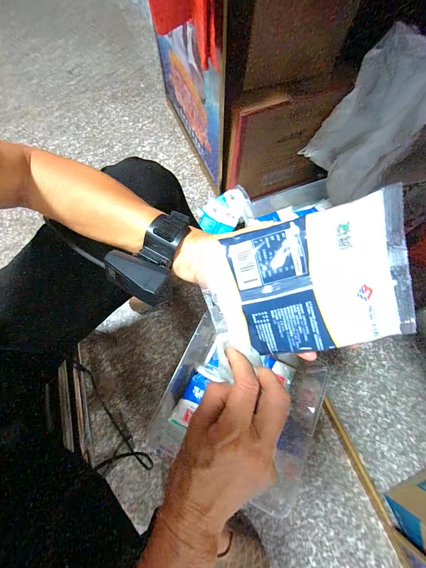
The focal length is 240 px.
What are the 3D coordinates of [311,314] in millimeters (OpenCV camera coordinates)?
(80, 25, 195)

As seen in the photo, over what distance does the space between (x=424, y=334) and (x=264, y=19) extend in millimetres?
835

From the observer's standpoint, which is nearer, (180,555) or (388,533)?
(180,555)

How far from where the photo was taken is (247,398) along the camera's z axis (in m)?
0.18

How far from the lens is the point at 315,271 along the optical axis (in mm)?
194

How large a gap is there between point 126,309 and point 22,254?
37.0 cm

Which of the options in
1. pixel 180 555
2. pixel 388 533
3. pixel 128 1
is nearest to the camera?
pixel 180 555

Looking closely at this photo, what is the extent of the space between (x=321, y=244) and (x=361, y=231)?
33mm

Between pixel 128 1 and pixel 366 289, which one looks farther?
pixel 128 1

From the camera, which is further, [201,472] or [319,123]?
[319,123]

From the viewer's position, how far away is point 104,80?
99.0 centimetres

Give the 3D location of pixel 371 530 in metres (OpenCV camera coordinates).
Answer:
(0.345, 0.539, 0.518)

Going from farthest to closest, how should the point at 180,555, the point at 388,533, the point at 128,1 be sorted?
the point at 128,1
the point at 388,533
the point at 180,555

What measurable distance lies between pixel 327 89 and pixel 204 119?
1.020 feet

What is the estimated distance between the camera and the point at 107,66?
101.2 cm

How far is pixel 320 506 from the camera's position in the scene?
53.2 cm

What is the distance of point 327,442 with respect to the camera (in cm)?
57.4

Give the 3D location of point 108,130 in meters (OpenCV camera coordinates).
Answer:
(-0.407, -0.594, 0.920)

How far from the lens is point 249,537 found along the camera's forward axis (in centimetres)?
49.0

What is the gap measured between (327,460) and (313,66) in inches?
35.31

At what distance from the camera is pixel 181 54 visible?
632 mm

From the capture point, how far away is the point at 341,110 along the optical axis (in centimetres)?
58.2

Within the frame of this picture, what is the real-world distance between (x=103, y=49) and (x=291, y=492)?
175.4cm
